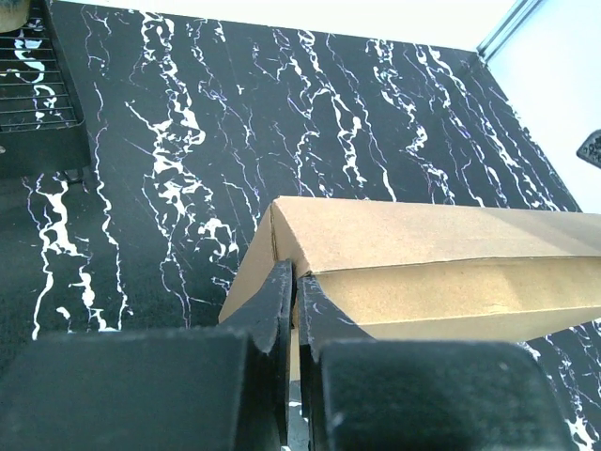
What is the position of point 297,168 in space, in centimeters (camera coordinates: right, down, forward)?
(-0.5, -7.0, 42.4)

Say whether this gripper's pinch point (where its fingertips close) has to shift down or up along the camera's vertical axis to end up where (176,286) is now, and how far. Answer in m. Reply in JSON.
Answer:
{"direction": "down", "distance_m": 0.031}

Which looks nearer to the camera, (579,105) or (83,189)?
(83,189)

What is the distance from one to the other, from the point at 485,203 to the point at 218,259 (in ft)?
1.232

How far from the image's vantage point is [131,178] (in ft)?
1.153

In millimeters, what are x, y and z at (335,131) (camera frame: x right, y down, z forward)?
(44, -127, 474)

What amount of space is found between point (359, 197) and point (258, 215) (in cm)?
12.8

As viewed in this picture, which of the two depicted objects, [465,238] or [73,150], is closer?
[465,238]

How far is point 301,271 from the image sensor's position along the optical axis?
0.134 m

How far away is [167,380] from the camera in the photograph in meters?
0.036

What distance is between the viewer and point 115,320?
0.291 metres

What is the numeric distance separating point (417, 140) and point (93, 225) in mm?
420

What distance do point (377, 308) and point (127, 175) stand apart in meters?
0.289

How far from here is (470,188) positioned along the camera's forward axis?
51.0 cm

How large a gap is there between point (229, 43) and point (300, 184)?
0.756 ft

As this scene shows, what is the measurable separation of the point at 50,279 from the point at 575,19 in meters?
0.834

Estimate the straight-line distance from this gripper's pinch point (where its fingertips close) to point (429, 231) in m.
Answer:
0.069

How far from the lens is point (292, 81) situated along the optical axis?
1.612 ft

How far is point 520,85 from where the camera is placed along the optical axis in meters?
0.704

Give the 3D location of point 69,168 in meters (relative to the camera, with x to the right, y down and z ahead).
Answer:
(-0.199, -0.052, 0.311)

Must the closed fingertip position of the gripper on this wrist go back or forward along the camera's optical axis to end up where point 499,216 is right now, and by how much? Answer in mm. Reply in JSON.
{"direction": "forward", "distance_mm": 61}

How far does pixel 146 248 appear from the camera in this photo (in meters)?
0.325

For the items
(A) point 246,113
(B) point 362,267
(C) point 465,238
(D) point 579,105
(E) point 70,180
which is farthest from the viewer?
(D) point 579,105

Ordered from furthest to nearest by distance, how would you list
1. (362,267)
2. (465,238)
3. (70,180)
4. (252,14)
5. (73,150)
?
(252,14)
(70,180)
(73,150)
(465,238)
(362,267)

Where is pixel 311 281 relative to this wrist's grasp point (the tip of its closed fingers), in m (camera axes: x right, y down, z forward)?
(0.005, -0.001, -0.023)

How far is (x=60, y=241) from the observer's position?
0.304 metres

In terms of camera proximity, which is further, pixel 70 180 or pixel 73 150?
pixel 70 180
